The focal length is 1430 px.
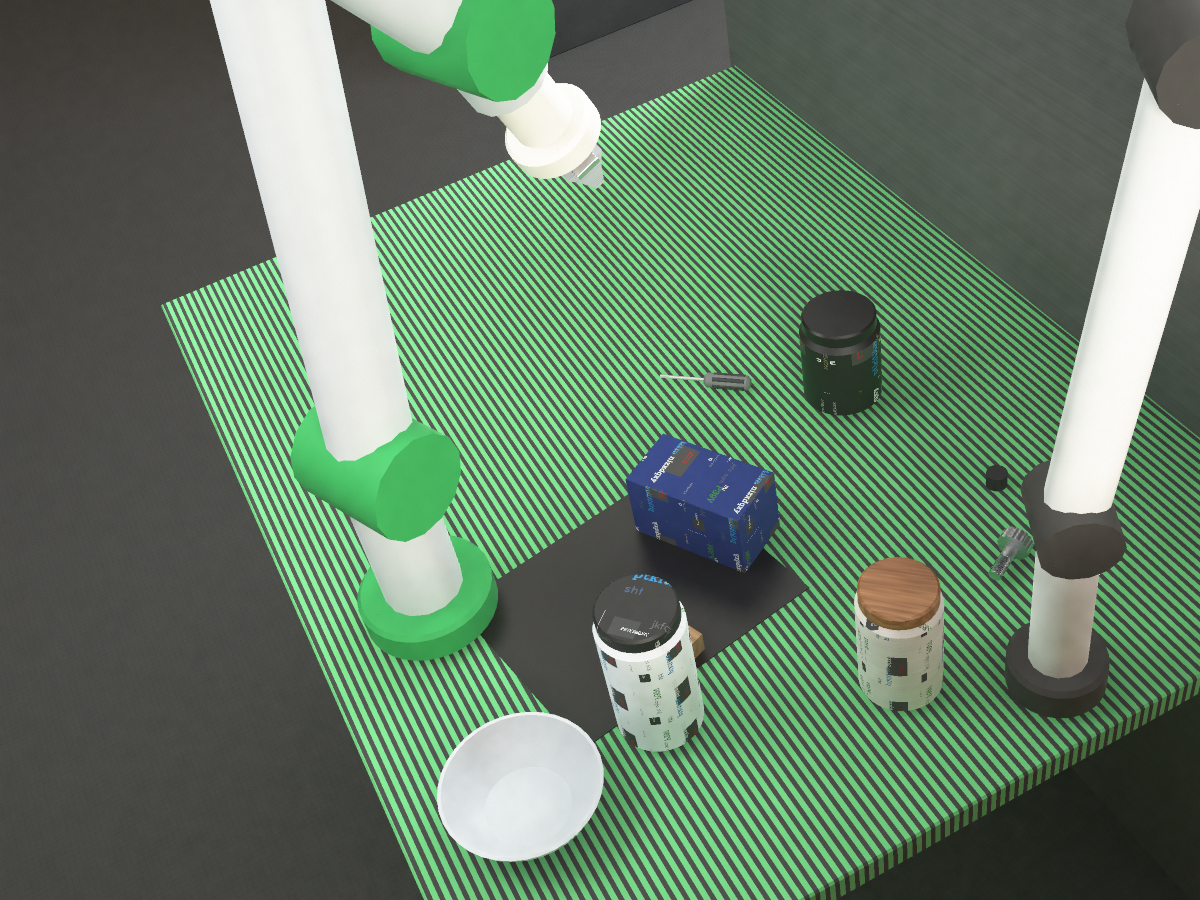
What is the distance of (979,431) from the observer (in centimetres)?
137.1

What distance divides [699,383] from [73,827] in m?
1.220

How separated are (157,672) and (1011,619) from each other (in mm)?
1493

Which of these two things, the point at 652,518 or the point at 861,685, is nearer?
the point at 861,685

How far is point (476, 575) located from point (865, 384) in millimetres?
418

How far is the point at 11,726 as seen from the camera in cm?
223.0

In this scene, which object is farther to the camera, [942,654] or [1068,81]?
[1068,81]

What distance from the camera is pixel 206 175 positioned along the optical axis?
10.748 feet

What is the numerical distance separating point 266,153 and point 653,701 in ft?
1.650

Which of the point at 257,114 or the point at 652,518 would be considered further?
the point at 652,518

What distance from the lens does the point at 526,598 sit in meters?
1.316

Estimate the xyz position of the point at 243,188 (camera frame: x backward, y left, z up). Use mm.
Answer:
(-3212, 800, 587)

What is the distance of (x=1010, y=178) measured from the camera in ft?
4.664

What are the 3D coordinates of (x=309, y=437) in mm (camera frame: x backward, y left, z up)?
(-1170, 237, 10)

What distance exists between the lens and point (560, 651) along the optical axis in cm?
126.7

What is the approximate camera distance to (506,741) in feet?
3.892

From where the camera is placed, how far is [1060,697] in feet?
3.667
